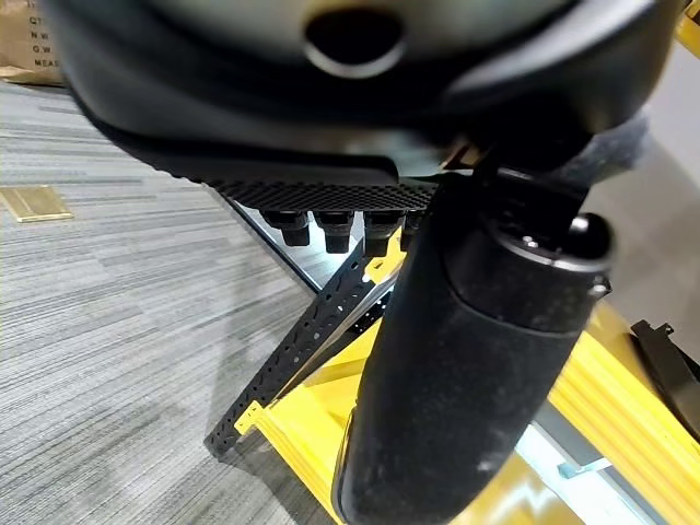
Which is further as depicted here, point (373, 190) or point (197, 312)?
point (197, 312)

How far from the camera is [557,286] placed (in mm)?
53

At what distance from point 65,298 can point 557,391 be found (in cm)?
85.2

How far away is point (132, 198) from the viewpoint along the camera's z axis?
956 millimetres

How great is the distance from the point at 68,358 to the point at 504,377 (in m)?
0.780

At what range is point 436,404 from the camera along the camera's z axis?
0.219 ft

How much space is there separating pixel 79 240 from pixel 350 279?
741 millimetres

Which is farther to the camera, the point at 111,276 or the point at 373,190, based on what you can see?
the point at 111,276

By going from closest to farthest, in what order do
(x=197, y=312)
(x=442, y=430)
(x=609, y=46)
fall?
1. (x=609, y=46)
2. (x=442, y=430)
3. (x=197, y=312)

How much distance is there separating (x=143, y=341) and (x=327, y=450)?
1.504 feet

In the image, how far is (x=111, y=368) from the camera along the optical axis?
62.6 centimetres

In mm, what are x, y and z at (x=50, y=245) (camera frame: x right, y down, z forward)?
(-679, -74, 723)

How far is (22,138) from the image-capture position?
2.865ft

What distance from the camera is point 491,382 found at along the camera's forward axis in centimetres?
6.2

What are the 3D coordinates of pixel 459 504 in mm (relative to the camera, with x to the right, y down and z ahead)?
(22, 52, 76)

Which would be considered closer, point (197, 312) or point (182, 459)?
point (182, 459)

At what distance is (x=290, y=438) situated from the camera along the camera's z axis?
51.6 cm

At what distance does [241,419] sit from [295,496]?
0.751ft

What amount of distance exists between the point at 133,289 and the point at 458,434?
2.905 feet

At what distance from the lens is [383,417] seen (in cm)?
7.3

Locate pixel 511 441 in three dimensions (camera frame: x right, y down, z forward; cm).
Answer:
(3.1, 3.3, 6.8)

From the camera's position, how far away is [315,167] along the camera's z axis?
0.196 feet

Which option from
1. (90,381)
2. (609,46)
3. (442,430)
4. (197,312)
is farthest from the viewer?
(197,312)
